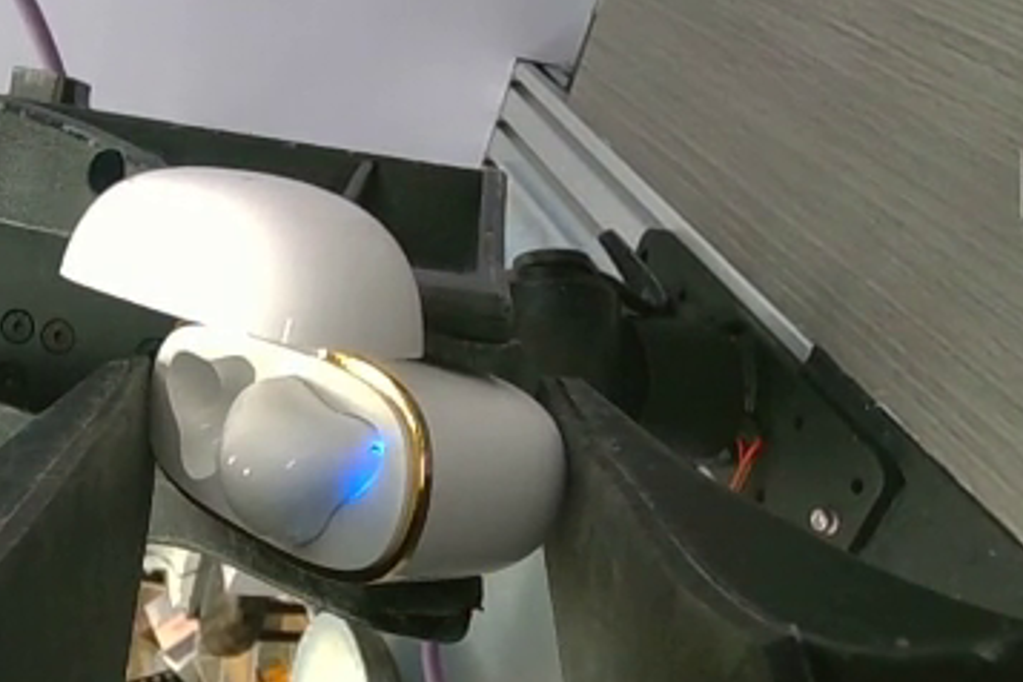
The estimated width of the white earbud is 0.016m.
The depth of the white earbud is 0.117m.
